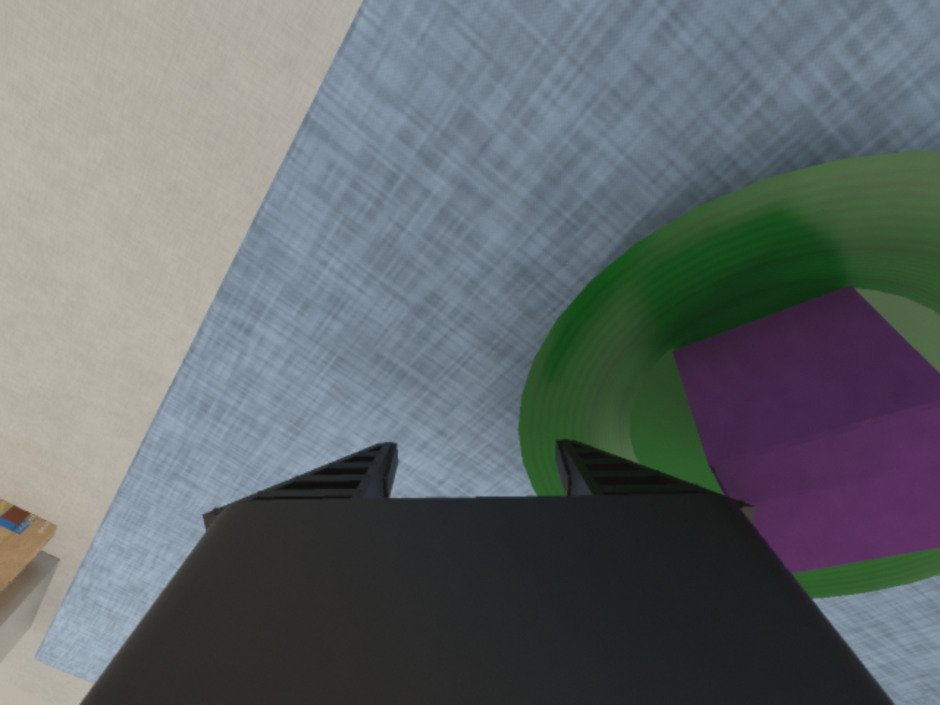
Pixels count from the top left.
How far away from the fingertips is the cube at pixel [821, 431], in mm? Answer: 95 millimetres
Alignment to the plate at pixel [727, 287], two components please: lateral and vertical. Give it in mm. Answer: 75 millimetres right, then 54 millimetres up
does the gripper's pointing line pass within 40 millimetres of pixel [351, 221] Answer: no
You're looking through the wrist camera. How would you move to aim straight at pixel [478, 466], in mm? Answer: 1 millimetre right, then 36 millimetres down
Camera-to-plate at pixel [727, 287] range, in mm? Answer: 151 millimetres
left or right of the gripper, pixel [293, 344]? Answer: left
